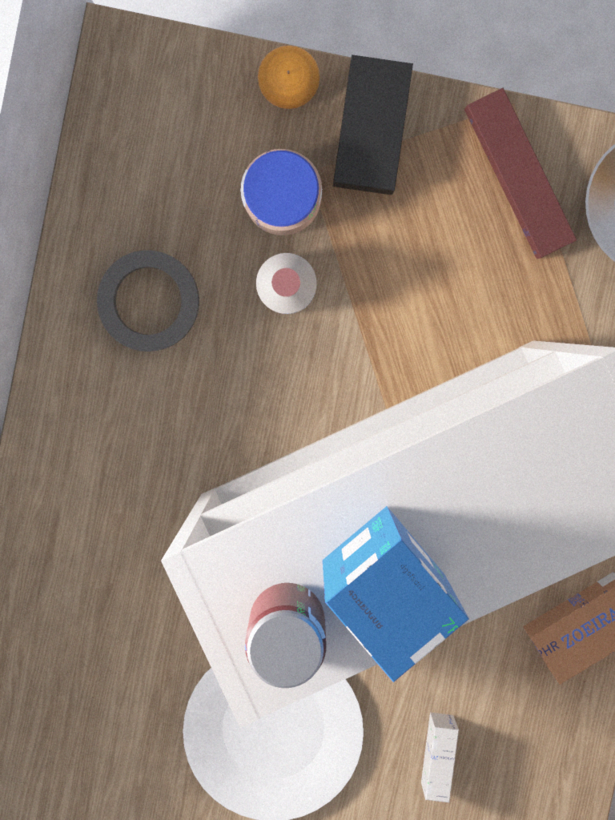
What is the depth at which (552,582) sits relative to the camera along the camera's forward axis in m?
1.339

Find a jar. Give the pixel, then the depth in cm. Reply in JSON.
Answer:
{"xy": [286, 635], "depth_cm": 120.7}

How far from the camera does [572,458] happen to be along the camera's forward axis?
133.3 cm

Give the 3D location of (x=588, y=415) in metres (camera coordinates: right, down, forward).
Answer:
(0.230, 0.004, 1.331)

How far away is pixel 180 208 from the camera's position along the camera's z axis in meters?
1.839

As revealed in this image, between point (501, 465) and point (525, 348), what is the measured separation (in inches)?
19.01

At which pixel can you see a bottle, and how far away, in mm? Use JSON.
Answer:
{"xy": [286, 283], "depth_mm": 1698}

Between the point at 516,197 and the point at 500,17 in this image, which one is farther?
the point at 500,17

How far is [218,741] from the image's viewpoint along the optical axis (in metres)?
1.865

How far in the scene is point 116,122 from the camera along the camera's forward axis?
183.4 centimetres

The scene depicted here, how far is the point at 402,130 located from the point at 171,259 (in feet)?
0.961

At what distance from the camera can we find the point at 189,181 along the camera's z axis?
6.028ft

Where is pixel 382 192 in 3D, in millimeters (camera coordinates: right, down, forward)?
(84, -243, 1820)

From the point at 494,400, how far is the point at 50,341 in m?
0.548

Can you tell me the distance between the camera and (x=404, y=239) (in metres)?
1.840

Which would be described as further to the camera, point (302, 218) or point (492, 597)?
point (302, 218)

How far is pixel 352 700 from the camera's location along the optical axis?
6.067ft

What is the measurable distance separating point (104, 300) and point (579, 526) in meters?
0.697
